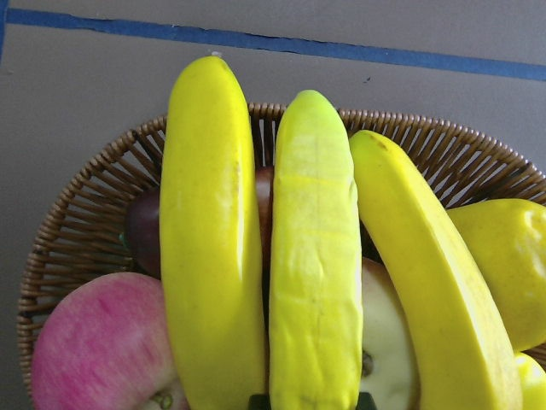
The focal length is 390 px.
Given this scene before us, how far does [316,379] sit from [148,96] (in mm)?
206

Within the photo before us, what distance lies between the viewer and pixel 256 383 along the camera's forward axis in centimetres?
13.8

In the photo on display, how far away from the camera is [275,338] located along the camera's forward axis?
0.12m

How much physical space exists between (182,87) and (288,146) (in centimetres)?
6.5

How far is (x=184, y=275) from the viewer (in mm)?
142

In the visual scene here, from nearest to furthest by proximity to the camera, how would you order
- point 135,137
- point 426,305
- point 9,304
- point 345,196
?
point 345,196
point 426,305
point 135,137
point 9,304

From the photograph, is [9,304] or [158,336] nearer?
[158,336]

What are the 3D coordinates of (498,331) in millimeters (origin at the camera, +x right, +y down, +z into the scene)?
(90, 51, 157)

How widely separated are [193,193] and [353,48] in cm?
16.9

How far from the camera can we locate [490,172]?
0.729 ft

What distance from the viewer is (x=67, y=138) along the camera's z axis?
252 mm

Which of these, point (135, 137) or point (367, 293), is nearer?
point (367, 293)

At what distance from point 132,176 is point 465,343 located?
18.3cm

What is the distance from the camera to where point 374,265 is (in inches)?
7.34

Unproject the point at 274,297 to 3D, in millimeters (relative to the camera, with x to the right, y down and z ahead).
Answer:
(0, 30, 125)

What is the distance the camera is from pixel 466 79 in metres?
0.26

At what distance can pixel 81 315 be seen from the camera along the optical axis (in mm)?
175

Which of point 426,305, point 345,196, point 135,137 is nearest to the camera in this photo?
point 345,196

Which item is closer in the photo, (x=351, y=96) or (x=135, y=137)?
(x=135, y=137)

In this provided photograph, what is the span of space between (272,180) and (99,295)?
0.10 metres

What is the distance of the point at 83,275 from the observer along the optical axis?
0.743ft

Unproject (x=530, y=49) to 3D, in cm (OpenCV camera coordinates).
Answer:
(17.0, -10.2, 26.0)

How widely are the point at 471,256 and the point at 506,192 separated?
78 millimetres
